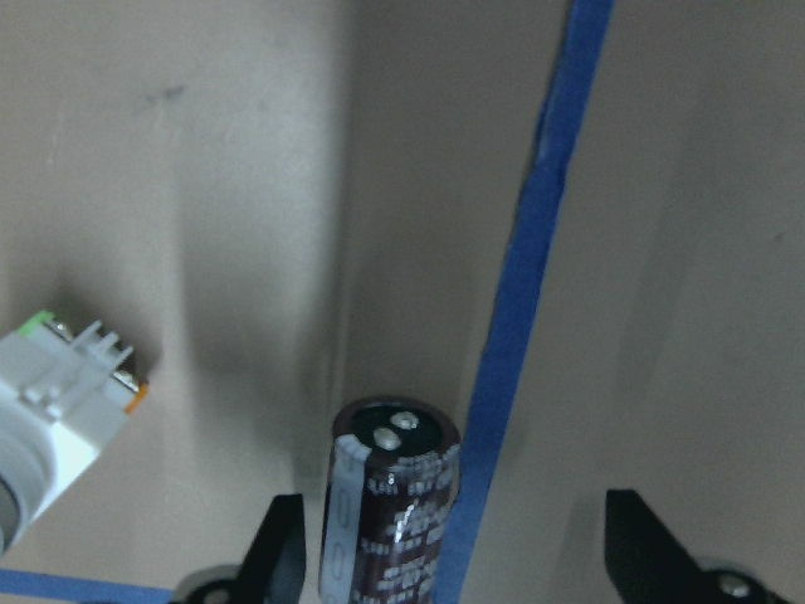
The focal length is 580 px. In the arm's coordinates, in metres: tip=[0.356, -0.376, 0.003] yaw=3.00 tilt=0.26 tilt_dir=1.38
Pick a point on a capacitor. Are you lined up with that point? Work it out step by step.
Capacitor: pixel (389, 503)
Spot straight below the gripper: (449, 498)
Gap right in the picture ≈ -0.015 m
Gap up in the picture ≈ 0.023 m
Picture right, in the arm's axes = (cos(yaw), sin(yaw)) = (cos(3.00), sin(3.00)) = (-0.990, 0.141)
Picture up, in the arm's axes = (-sin(yaw), cos(yaw)) = (-0.141, -0.990)
Move = gap right · picture right + gap up · picture up = -0.015 · (-0.990, 0.141) + 0.023 · (-0.141, -0.990) = (0.012, -0.025) m
New position = tip + move = (0.356, -0.376) + (0.012, -0.025) = (0.368, -0.401) m
Length of the move = √(0.012² + (-0.025)²) = 0.028 m
Lined up (within 0.02 m)? 0.028 ≥ 0.02, so no
